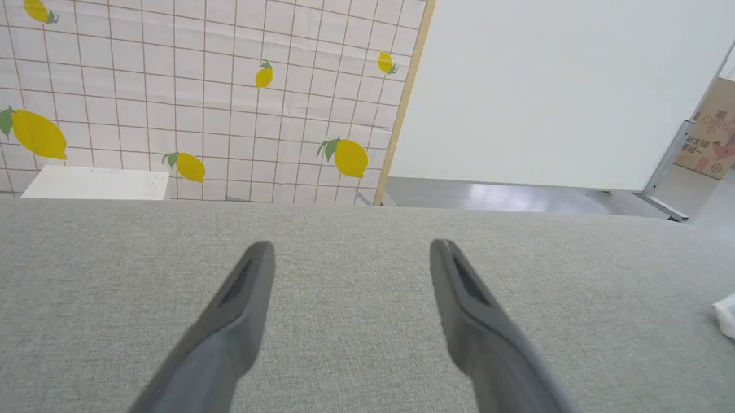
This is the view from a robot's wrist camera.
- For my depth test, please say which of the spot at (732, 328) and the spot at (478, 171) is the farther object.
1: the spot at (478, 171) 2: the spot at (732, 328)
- 1
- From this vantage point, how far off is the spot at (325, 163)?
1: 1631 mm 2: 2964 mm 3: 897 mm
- 3
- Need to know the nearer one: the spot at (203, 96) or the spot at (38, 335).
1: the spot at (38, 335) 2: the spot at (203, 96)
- 1
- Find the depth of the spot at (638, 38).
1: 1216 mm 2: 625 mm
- 1
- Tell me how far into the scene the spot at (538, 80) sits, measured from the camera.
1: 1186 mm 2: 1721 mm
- 1
